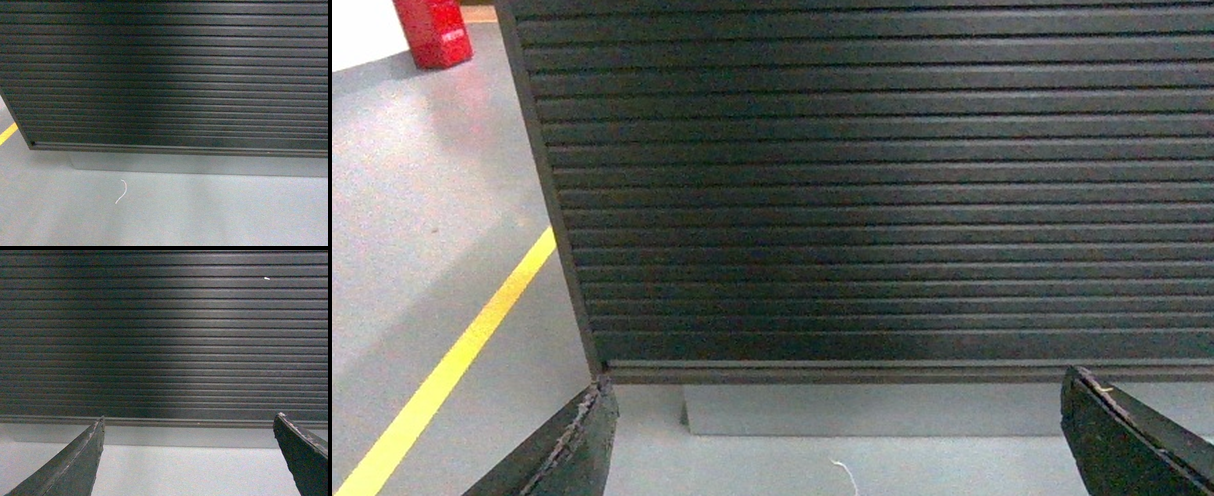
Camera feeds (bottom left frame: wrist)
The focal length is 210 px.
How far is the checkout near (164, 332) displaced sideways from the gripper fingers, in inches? left 1.0 in
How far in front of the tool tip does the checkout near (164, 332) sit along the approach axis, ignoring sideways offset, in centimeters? 41.9 cm
